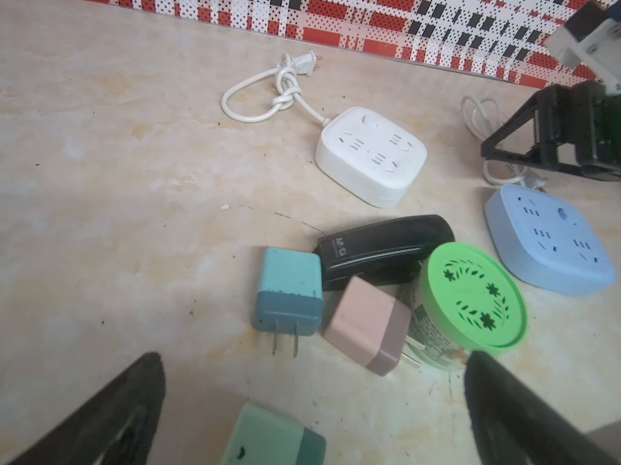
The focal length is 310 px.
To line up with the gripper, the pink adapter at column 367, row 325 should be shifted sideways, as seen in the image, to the left.
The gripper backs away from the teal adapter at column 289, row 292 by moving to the right.
